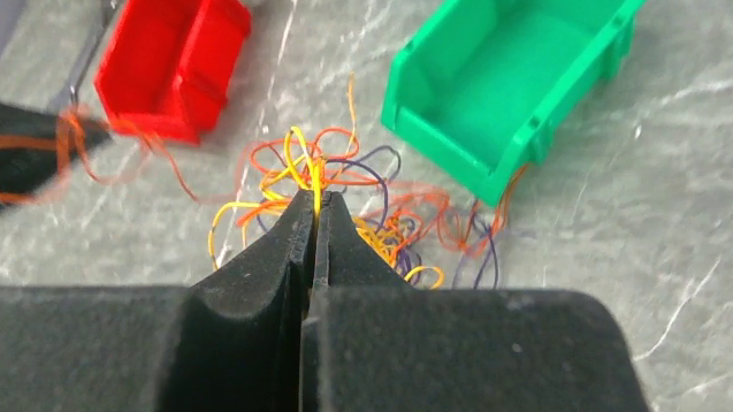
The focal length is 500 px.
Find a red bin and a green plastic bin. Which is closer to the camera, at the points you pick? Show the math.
Red bin: at (158, 94), depth ≈ 58.7 cm
Green plastic bin: at (527, 35), depth ≈ 43.5 cm
Comparison: 43.5 < 58.7
Closer: green plastic bin
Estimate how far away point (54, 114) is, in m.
0.333
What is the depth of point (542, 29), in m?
0.432
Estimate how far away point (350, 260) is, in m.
0.089
